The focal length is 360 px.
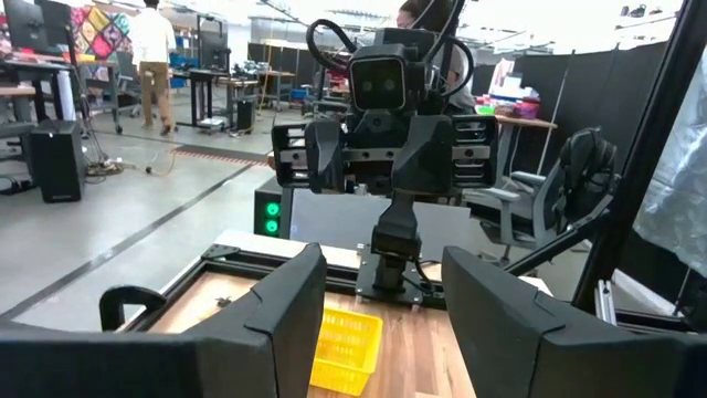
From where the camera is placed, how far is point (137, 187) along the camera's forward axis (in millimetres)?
3447

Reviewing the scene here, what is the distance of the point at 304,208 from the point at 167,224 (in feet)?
5.437

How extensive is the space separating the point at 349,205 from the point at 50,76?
360.8cm

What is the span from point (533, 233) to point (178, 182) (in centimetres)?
330.4

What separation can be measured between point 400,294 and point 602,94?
3526 millimetres

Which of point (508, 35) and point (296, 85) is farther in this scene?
point (296, 85)

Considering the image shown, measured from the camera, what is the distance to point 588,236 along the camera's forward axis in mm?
606

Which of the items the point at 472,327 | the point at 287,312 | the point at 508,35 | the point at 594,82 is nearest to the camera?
the point at 287,312

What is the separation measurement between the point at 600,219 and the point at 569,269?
2390mm

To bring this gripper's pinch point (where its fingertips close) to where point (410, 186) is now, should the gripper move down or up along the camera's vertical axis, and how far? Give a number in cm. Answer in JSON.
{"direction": "up", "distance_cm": 2.9}

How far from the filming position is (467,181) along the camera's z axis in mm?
291

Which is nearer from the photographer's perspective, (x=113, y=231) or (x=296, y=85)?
(x=113, y=231)

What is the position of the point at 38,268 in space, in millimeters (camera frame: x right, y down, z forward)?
(-1857, 386, 2070)

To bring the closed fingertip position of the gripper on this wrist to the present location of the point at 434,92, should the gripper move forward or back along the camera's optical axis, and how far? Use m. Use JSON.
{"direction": "forward", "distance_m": 0.207}

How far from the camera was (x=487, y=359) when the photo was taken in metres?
0.079

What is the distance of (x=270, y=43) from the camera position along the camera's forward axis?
17.525 ft

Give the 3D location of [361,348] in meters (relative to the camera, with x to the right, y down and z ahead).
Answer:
(0.009, 0.222, 0.540)

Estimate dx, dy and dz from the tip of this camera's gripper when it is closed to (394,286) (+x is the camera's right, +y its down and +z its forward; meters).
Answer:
(0.065, 0.143, 0.575)

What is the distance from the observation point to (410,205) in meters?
0.646

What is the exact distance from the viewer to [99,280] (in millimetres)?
2036

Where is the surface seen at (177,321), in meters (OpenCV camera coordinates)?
(-0.286, 0.191, 0.569)

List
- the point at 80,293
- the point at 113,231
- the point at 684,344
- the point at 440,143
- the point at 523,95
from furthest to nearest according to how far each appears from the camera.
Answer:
the point at 523,95 > the point at 113,231 > the point at 80,293 > the point at 440,143 > the point at 684,344

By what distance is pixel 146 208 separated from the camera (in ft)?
9.885

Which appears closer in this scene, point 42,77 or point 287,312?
point 287,312

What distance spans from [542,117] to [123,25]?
18.277 feet

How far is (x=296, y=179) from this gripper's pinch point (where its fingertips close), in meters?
0.226

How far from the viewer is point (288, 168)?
317mm
